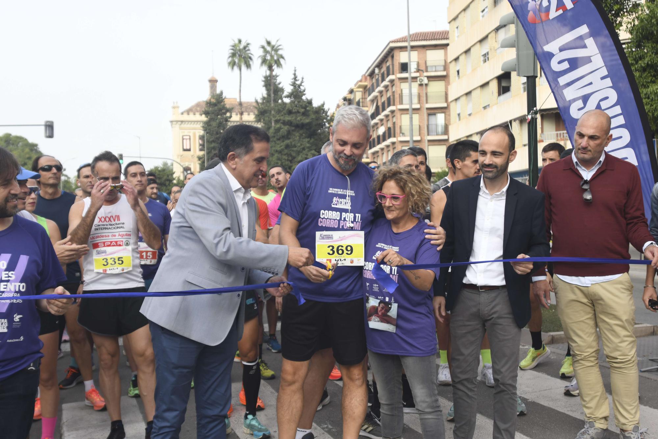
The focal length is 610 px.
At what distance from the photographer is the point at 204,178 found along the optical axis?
3588 millimetres

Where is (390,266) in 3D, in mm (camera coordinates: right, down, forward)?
(386, 296, 3842)

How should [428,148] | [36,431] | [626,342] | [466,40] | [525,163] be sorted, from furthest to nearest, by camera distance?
1. [428,148]
2. [466,40]
3. [525,163]
4. [36,431]
5. [626,342]

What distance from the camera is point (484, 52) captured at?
139ft

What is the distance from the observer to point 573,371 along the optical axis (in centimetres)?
603

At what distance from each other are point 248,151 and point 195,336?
1136 mm

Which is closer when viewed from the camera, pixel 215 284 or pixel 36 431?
pixel 215 284

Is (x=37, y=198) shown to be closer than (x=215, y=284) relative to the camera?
No

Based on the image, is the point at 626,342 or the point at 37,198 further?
the point at 37,198

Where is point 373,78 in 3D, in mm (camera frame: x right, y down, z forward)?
(5520, -17476, 75625)

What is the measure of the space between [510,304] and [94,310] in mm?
3061

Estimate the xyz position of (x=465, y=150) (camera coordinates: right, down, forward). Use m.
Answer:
(1.24, -0.63, 5.57)

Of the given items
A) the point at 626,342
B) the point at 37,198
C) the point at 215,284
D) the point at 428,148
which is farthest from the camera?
the point at 428,148

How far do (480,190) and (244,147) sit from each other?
65.1 inches

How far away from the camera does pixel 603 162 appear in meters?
4.43

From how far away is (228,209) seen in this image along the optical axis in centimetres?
363

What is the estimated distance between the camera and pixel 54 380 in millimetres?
4656

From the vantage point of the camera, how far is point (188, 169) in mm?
65062

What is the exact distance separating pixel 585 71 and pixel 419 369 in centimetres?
387

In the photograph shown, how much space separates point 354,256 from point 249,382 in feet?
5.44

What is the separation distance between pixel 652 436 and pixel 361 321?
233cm

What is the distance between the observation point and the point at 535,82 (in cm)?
873

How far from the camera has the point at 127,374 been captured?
7035mm
